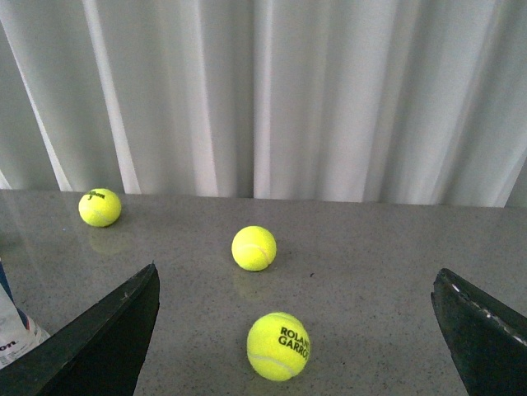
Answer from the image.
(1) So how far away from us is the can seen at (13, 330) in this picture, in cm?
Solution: about 29.6 centimeters
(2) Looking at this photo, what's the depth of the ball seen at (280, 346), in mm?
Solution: about 328 millimeters
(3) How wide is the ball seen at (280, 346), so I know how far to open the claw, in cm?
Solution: about 6.6 centimeters
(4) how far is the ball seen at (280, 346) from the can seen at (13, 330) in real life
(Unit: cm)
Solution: about 24.8 centimeters
